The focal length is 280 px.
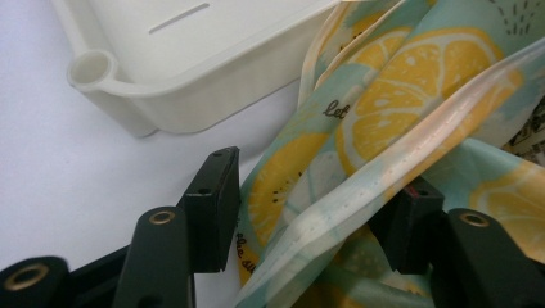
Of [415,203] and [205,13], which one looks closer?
[415,203]

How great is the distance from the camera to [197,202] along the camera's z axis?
66 millimetres

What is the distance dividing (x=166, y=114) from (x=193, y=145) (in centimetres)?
2.2

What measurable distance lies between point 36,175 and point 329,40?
5.32 inches

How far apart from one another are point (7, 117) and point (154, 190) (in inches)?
3.44

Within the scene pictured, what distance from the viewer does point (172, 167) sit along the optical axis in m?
0.12

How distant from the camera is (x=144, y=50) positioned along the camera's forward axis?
5.58 inches

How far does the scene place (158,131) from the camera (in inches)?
4.91

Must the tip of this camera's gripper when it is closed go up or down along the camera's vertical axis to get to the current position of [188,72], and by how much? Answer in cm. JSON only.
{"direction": "up", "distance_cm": 3.4}

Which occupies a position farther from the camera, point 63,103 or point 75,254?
point 63,103

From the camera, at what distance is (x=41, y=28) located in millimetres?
154

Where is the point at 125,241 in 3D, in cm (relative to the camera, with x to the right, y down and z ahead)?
(-5.7, 3.4, 10.7)

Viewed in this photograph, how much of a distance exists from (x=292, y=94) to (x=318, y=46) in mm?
28

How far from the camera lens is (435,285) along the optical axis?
6.2 centimetres

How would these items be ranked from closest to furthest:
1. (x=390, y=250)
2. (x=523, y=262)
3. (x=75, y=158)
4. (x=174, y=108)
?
(x=523, y=262)
(x=390, y=250)
(x=174, y=108)
(x=75, y=158)

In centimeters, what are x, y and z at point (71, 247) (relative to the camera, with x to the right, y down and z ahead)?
(-7.8, 3.6, 10.7)

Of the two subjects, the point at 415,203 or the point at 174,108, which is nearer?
the point at 415,203

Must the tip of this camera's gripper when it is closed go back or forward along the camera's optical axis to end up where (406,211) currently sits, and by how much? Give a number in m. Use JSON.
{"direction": "back", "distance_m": 0.049}

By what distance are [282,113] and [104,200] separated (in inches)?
3.27

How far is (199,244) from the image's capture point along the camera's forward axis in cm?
6.8

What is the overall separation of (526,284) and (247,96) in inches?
3.95

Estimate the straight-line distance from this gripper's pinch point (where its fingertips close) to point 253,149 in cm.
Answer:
2.1

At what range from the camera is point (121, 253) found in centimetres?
6.4

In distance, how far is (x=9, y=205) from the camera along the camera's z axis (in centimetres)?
11.5

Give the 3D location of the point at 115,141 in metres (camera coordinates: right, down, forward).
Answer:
(-0.071, -0.006, 0.124)

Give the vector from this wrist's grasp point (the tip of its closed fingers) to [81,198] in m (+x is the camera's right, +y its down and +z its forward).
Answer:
(-0.089, 0.011, 0.001)

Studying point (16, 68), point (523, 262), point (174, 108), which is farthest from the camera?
point (16, 68)
